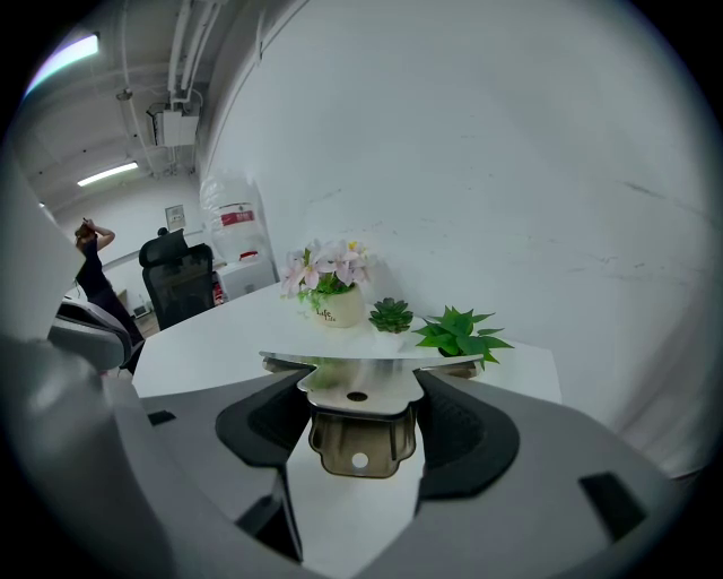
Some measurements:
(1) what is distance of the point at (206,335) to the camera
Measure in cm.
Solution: Close to 37.1cm.
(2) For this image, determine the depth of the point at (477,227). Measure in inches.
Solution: Roughly 10.9in from the viewpoint.
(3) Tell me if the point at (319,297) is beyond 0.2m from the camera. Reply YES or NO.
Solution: YES
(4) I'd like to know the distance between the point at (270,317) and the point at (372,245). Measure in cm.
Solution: They're about 34.4cm apart.
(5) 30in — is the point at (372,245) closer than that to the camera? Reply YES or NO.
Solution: YES
